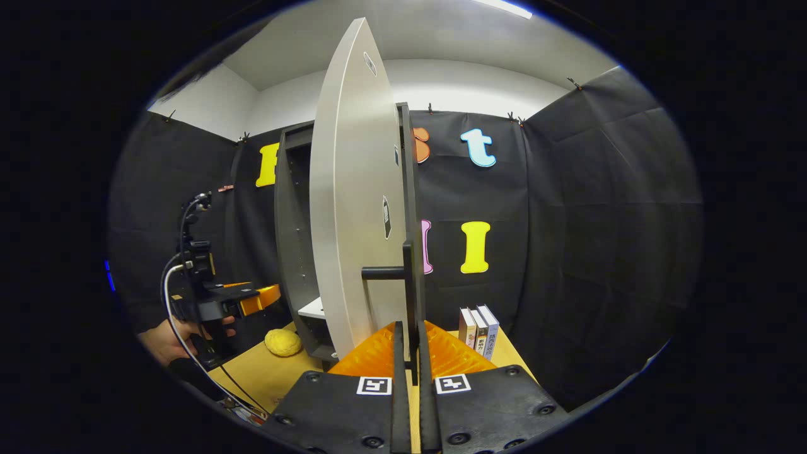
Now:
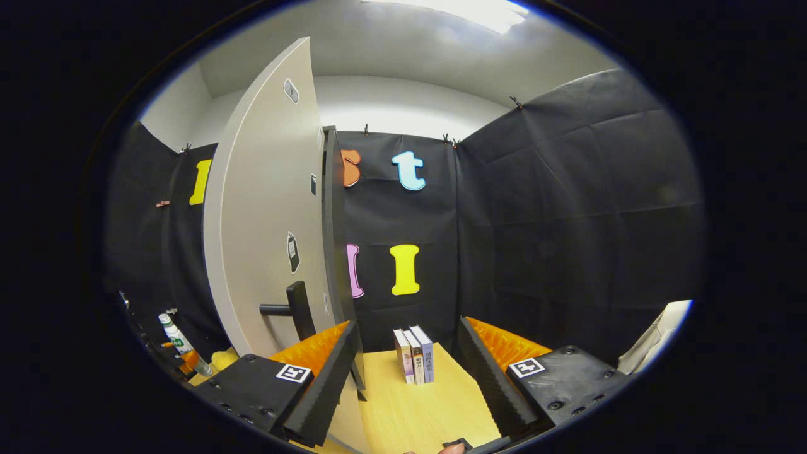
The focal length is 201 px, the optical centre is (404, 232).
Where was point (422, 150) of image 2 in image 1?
[489, 128]
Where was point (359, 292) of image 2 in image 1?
[429, 269]
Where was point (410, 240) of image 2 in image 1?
[482, 217]
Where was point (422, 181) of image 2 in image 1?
[493, 158]
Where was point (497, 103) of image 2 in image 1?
[555, 84]
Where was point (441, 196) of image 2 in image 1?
[512, 174]
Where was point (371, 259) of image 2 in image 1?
[442, 235]
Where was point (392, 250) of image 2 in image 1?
[464, 226]
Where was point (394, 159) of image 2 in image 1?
[463, 136]
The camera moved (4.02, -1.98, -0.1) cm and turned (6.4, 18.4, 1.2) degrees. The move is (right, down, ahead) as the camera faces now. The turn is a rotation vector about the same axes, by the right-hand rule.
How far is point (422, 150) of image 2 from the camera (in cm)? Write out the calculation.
In image 1: (489, 128)
Lens distortion: too large to triangulate
Estimated depth ≈ 110.9 cm
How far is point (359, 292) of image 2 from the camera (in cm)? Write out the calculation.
In image 1: (429, 269)
Lens distortion: too large to triangulate
Estimated depth ≈ 94.6 cm
